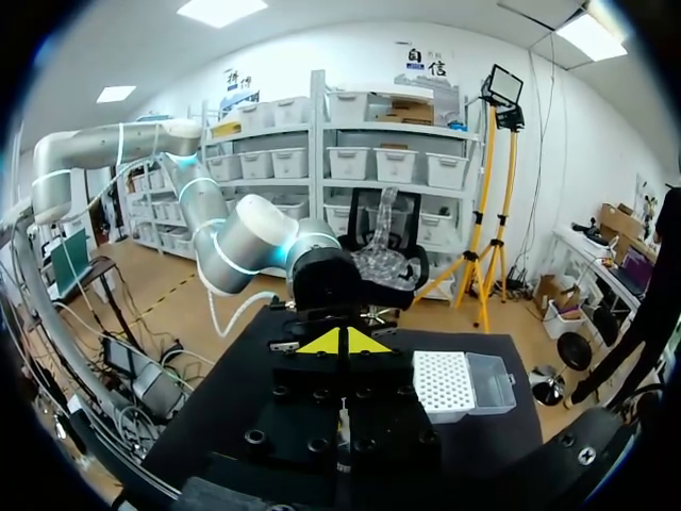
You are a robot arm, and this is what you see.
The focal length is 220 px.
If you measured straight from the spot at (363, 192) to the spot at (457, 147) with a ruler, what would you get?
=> 3.3 ft.
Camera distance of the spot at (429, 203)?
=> 5.9 ft.
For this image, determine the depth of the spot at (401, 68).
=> 4.8 ft.
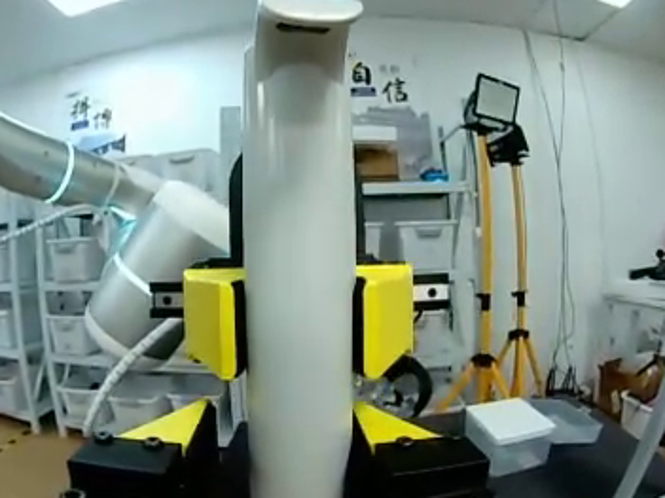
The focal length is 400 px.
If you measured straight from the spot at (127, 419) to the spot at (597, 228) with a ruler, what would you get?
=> 10.4 ft.
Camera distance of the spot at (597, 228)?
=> 7.8 ft.
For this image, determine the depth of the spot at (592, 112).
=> 7.9 ft.
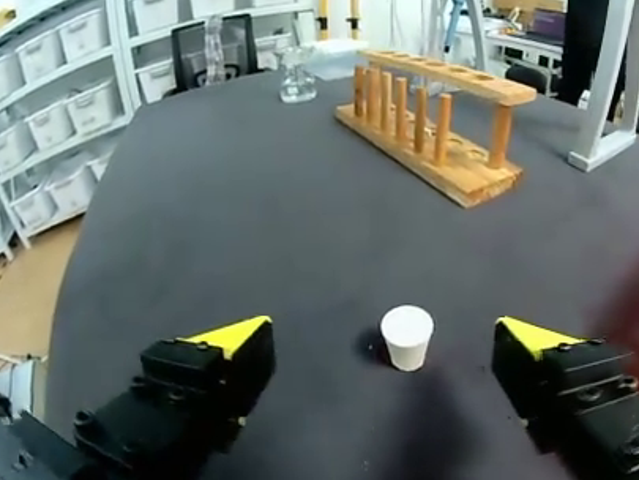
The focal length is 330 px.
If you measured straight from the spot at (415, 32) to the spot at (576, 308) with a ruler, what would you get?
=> 9.7 ft.
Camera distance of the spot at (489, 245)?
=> 0.6 ft.
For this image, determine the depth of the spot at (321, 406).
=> 0.4 ft.
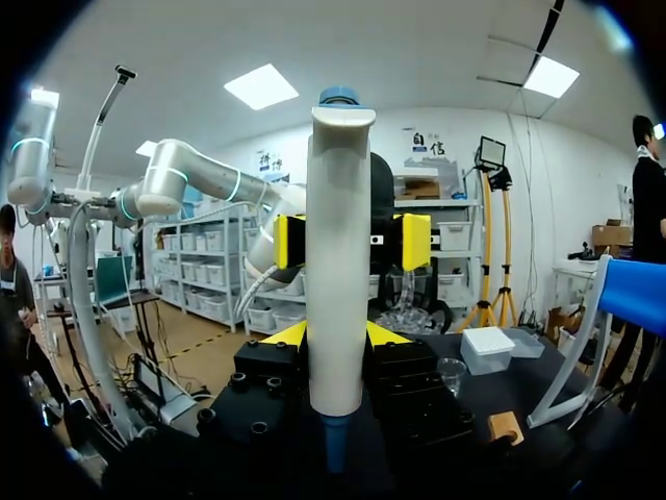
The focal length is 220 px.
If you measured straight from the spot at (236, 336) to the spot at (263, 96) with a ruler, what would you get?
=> 8.7 ft.
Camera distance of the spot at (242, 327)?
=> 7.9 ft.
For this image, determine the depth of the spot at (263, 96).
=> 6.2 ft.
